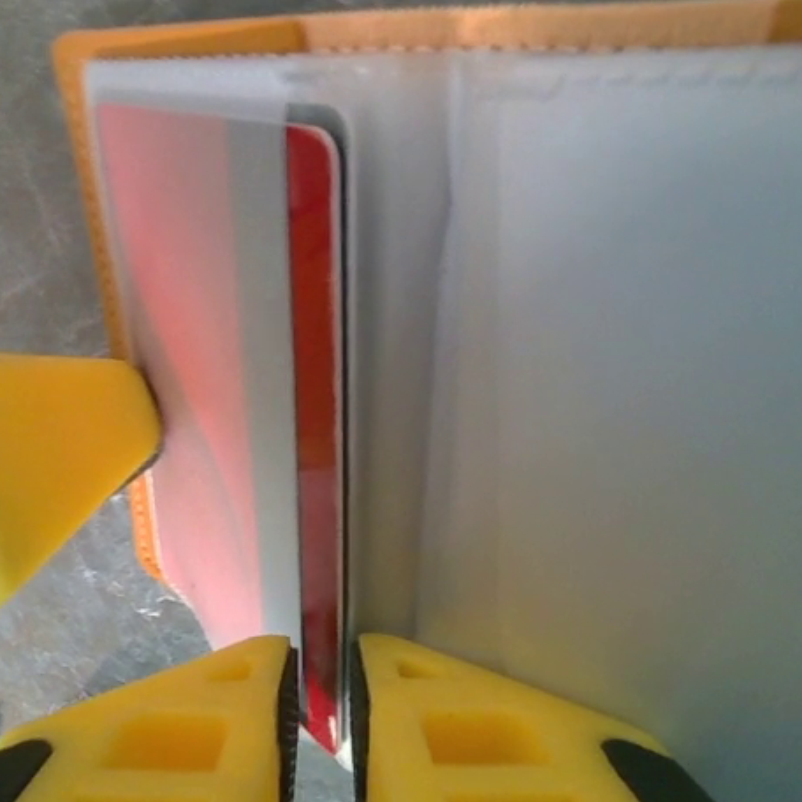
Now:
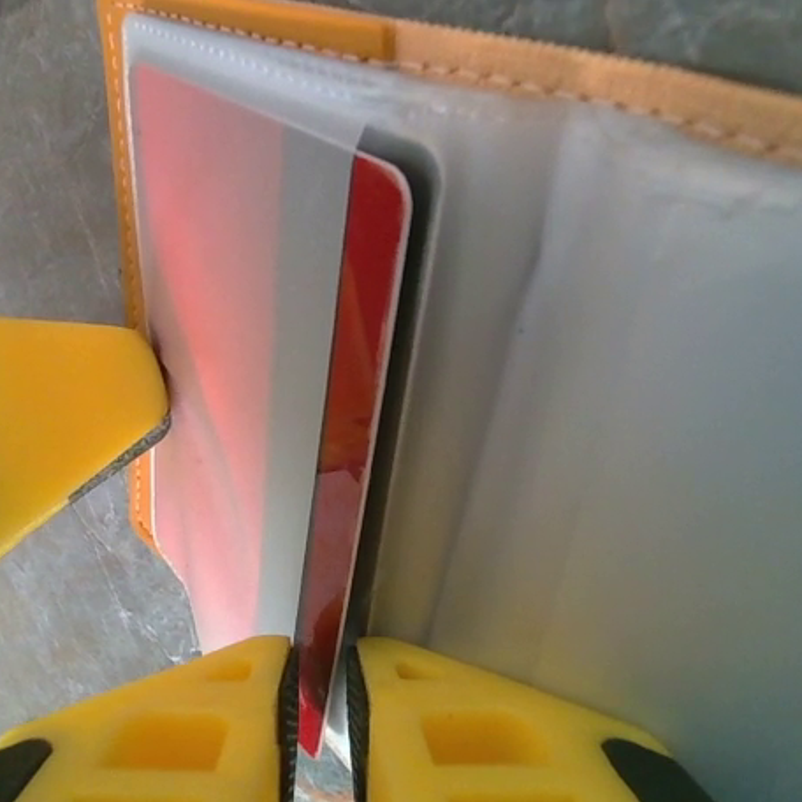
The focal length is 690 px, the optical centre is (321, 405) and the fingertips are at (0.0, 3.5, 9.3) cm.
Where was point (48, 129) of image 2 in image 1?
out of view
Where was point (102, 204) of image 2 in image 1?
[49, 160]
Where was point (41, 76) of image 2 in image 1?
out of view
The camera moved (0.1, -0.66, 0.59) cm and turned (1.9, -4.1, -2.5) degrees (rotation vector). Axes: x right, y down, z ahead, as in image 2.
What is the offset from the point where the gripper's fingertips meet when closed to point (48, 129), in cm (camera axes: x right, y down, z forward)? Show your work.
In image 1: out of view, so can't triangulate
Depth by eye ≈ 13.4 cm
Right of the camera = (x - centre x) * depth / focal length = (48 - 321) * 13.4 / 690 = -5.3 cm
Down from the camera = (y - centre y) * depth / focal length = (129 - 405) * 13.4 / 690 = -5.4 cm
Offset = (right, down, depth) - fingertips = (-5.3, -5.4, 13.4) - (0.0, 3.5, 9.3) = (-5.3, -8.9, 4.1) cm
Between the fingers? no
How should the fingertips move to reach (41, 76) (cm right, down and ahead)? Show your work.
In image 1: out of view, so can't triangulate
Depth by eye ≈ 13.0 cm
Right of the camera ≈ -5.4 cm
Down from the camera ≈ -6.3 cm
Offset = (right, down, depth) - fingertips = (-5.4, -6.3, 13.0) - (0.0, 3.5, 9.3) = (-5.4, -9.8, 3.7) cm
Between the fingers? no
